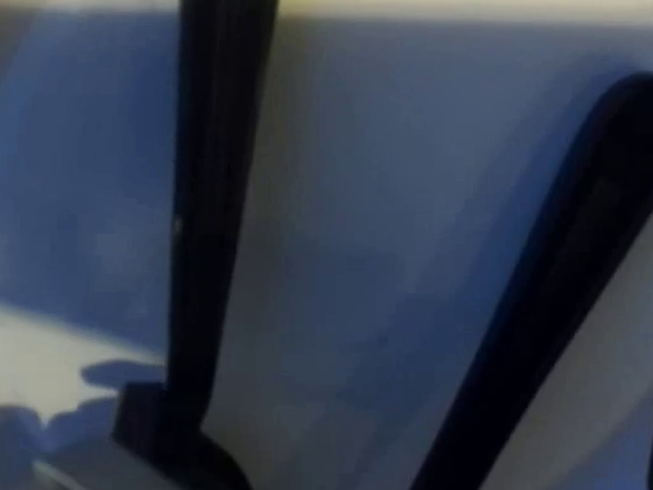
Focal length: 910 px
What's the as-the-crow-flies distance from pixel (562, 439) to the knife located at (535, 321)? Roughly 3.7cm
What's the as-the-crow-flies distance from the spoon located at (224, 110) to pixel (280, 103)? Roughly 1.5cm
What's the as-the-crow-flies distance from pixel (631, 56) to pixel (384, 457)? Roughly 8.6cm
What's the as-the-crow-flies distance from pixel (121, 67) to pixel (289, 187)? Roughly 3.4cm
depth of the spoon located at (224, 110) Roughly 13.8cm
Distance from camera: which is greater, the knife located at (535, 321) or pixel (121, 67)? The knife located at (535, 321)
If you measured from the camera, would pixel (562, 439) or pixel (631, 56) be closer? Pixel (631, 56)
